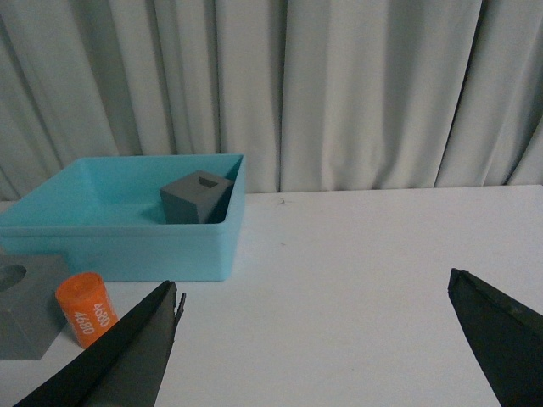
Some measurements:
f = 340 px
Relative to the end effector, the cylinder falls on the left.
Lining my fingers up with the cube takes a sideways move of 12.4 cm left.
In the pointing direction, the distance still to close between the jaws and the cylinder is 17.7 cm.
